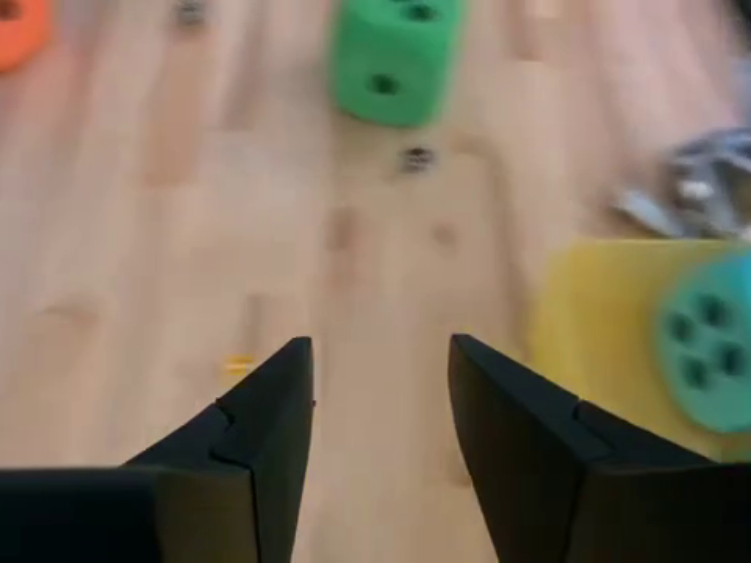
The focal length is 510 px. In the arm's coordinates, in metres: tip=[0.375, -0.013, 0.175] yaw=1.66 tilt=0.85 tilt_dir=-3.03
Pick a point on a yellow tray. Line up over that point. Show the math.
Yellow tray: at (612, 279)
Spot straight below the gripper: (370, 478)
Gap right in the picture ≈ 0.137 m
Gap up in the picture ≈ 0.100 m
Picture right, in the arm's axes = (cos(yaw), sin(yaw)) = (cos(1.66), sin(1.66)) = (-0.089, 0.996)
Picture up, in the arm's axes = (-sin(yaw), cos(yaw)) = (-0.996, -0.089)
Move = gap right × picture right + gap up × picture up = 0.137 × (-0.089, 0.996) + 0.100 × (-0.996, -0.089) = (-0.112, 0.128) m
Target = tip + move = (0.375, -0.013) + (-0.112, 0.128) = (0.263, 0.115) m
Length of the move = √((-0.112)² + 0.128²) = 0.170 m
Lined up before the move (within 0.02 m)? 0.170 ≥ 0.02, so no
